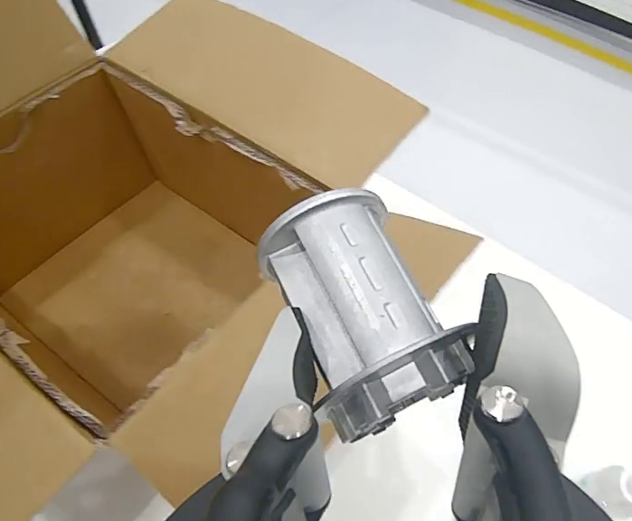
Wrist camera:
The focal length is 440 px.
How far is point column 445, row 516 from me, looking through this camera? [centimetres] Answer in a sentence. Point column 445, row 516 is at a depth of 35.5 centimetres.
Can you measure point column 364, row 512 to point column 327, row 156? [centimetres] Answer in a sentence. A string stretched from point column 364, row 512 to point column 327, row 156 would measure 30.4 centimetres.
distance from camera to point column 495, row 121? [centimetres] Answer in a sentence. Point column 495, row 121 sits 157.7 centimetres from the camera.
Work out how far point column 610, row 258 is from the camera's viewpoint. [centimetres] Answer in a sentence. Point column 610, row 258 appears at a camera distance of 120.6 centimetres.
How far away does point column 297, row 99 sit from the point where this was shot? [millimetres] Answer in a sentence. Measured from the camera, point column 297, row 99 is 407 millimetres away.
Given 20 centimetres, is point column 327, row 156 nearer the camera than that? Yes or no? no
